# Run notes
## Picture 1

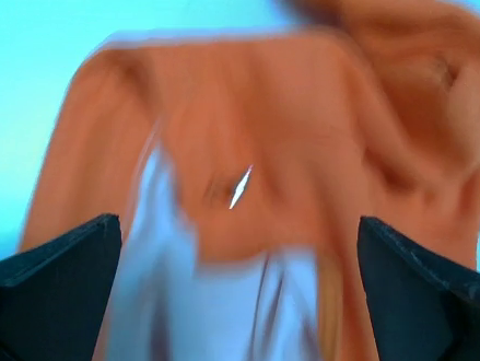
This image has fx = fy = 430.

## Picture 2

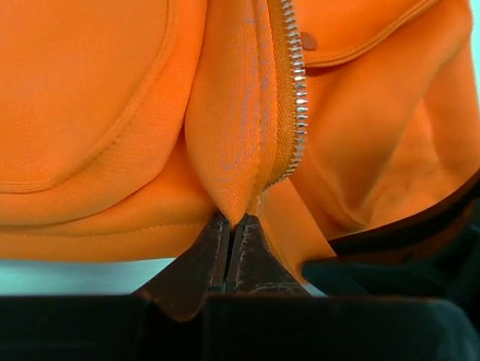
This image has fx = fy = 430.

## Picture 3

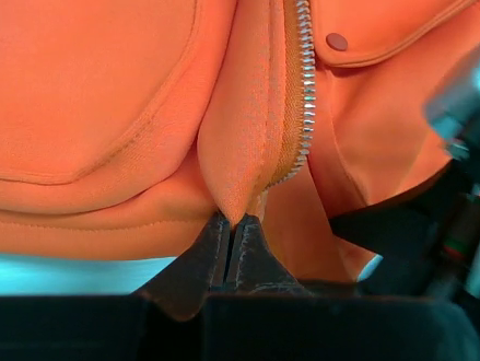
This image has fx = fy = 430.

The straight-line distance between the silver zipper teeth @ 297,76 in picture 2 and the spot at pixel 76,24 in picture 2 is 11.0 centimetres.
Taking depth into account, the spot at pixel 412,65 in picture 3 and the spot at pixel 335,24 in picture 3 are 6.2 centimetres apart.
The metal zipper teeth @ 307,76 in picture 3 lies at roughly 14.8 centimetres from the camera.
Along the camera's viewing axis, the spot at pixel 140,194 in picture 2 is 16.8 centimetres out.
